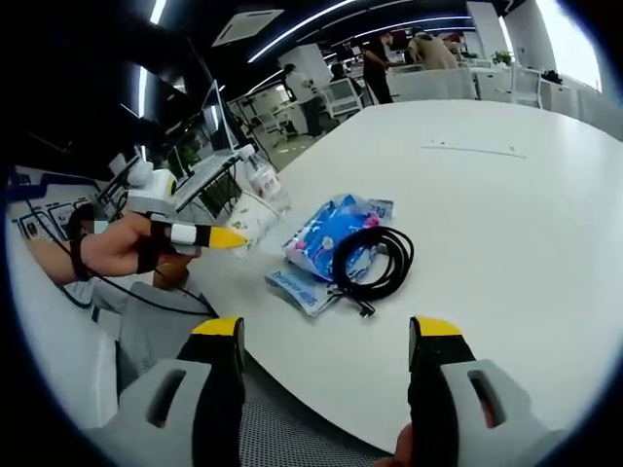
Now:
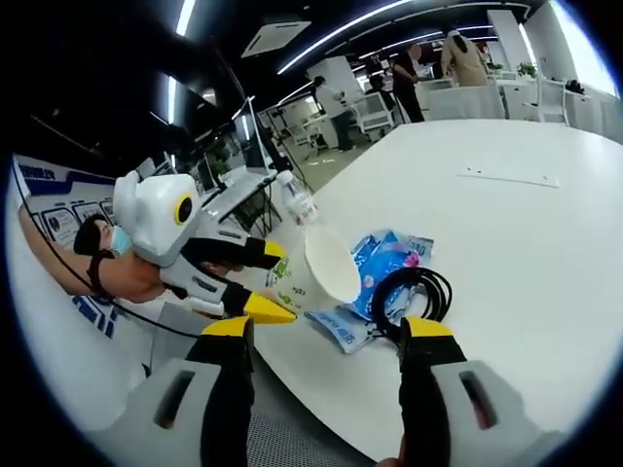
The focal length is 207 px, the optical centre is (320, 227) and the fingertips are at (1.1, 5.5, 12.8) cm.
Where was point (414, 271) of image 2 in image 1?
[374, 232]
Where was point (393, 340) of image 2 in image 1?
[356, 299]
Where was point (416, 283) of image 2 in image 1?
[376, 243]
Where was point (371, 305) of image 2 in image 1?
[332, 267]
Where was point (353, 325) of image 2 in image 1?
[315, 287]
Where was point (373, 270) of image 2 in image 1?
[332, 232]
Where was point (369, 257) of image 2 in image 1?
[327, 220]
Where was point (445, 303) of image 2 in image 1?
[407, 260]
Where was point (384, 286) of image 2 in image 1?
[343, 247]
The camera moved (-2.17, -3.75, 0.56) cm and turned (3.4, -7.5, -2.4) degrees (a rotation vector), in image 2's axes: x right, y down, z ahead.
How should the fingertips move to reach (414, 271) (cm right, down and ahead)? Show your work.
Match in image 1: (374, 232)
Lens distortion: too large to triangulate
Estimated depth ≈ 27.2 cm
Right of the camera ≈ 13.5 cm
Down from the camera ≈ 6.4 cm
From the fingertips = (right, down, depth) - fingertips = (13.5, 6.4, 27.2) - (1.1, 5.5, 12.8) = (12.4, 0.9, 14.4) cm
Would closing now pinch that exact spot? no
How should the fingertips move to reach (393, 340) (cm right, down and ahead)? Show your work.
Match in image 1: (356, 299)
Lens distortion: too large to triangulate
Estimated depth ≈ 21.5 cm
Right of the camera ≈ 8.9 cm
Down from the camera ≈ 13.8 cm
From the fingertips = (right, down, depth) - fingertips = (8.9, 13.8, 21.5) - (1.1, 5.5, 12.8) = (7.8, 8.3, 8.7) cm
Would closing now pinch that exact spot? no
